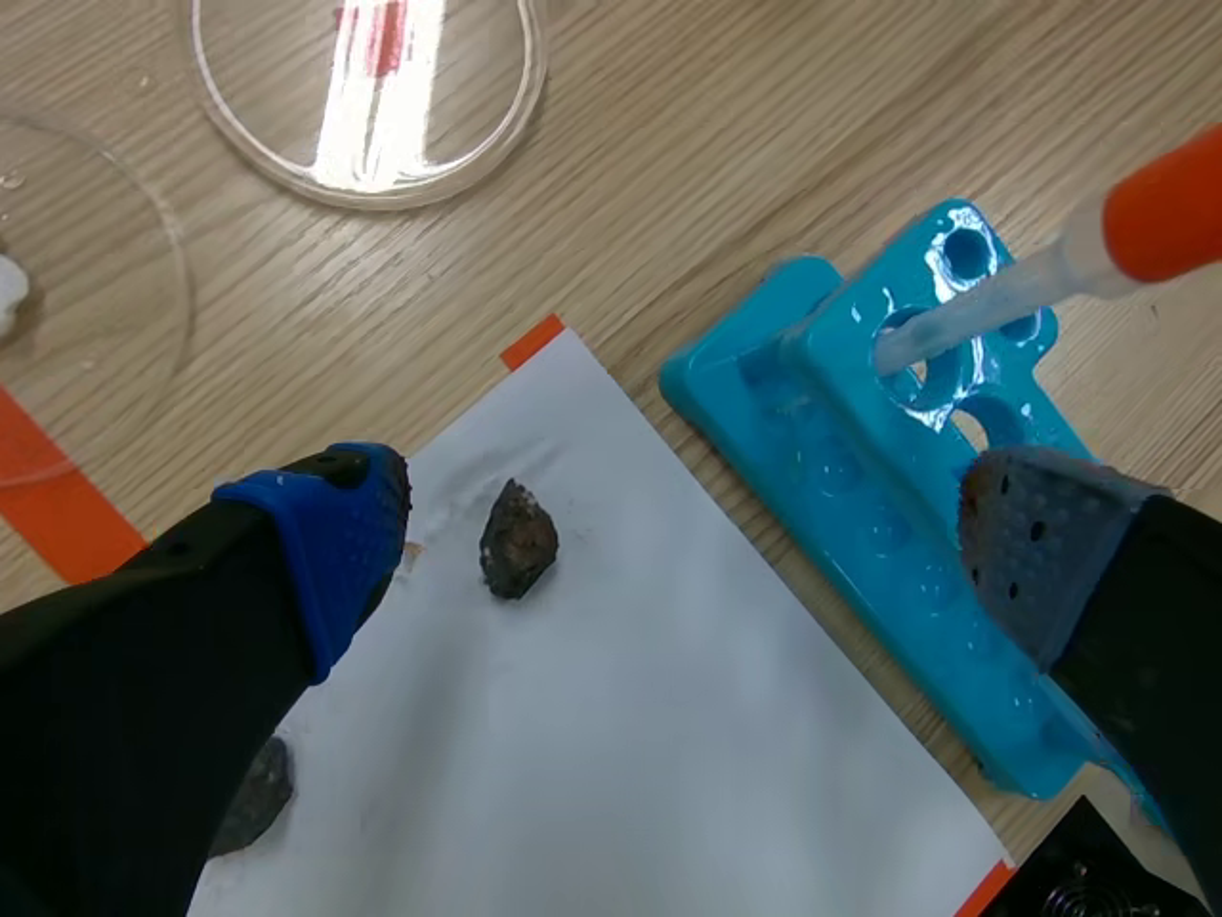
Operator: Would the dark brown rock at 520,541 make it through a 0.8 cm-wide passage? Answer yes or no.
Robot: No.
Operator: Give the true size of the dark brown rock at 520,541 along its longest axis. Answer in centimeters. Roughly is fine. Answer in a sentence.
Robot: It's about 3 cm long.
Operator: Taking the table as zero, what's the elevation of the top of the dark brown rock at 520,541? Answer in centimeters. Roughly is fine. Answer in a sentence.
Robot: Its top is 2 cm up.
